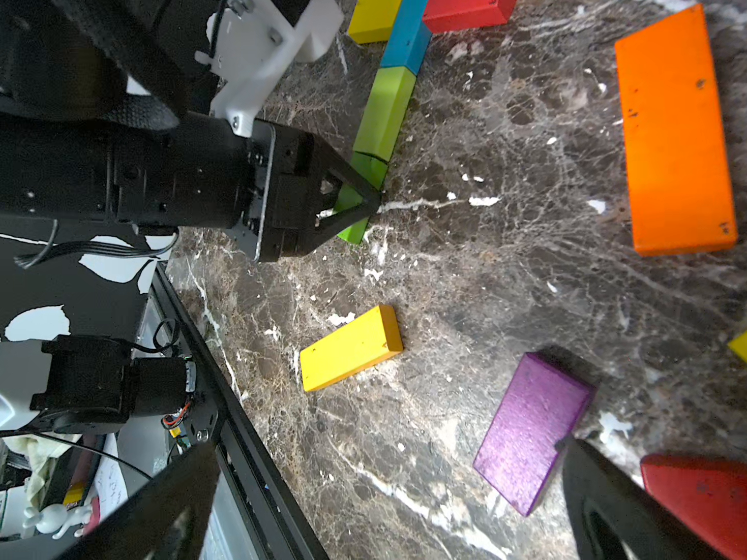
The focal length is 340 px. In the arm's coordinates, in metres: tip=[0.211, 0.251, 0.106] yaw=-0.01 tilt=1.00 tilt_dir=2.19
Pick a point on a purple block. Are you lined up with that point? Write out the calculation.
Purple block: pixel (530, 430)
Where the gripper would land, going straight down: (509, 426)
Gap right in the image ≈ 0.009 m
Gap up in the image ≈ 0.000 m
Image right, in the arm's axes = (cos(yaw), sin(yaw)) = (cos(-0.01), sin(-0.01)) = (1.000, -0.010)
Image up, in the arm's axes = (-sin(yaw), cos(yaw)) = (0.010, 1.000)
Move = gap right * image right + gap up * image up = 0.009 * (1.000, -0.010) + 0.000 * (0.010, 1.000) = (0.009, 0.000) m
Target = tip + move = (0.211, 0.251) + (0.009, 0.000) = (0.220, 0.251) m
Distance to move = sqrt(0.009^2 + 0.000^2) = 0.009 m
Lined up (within 0.02 m)? 0.009 < 0.02, so yes
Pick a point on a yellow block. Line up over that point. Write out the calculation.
Yellow block: pixel (378, 14)
Where the gripper would land, going straight down: (509, 426)
Gap right in the image ≈ -0.075 m
Gap up in the image ≈ 0.277 m
Image right, in the arm's axes = (cos(yaw), sin(yaw)) = (cos(-0.01), sin(-0.01)) = (1.000, -0.010)
Image up, in the arm's axes = (-sin(yaw), cos(yaw)) = (0.010, 1.000)
Move = gap right * image right + gap up * image up = -0.075 * (1.000, -0.010) + 0.277 * (0.010, 1.000) = (-0.072, 0.278) m
Target = tip + move = (0.211, 0.251) + (-0.072, 0.278) = (0.139, 0.529) m
Distance to move = sqrt((-0.072)^2 + 0.278^2) = 0.287 m
Lined up to begin with (within 0.02 m)? 0.287 >= 0.02, so no
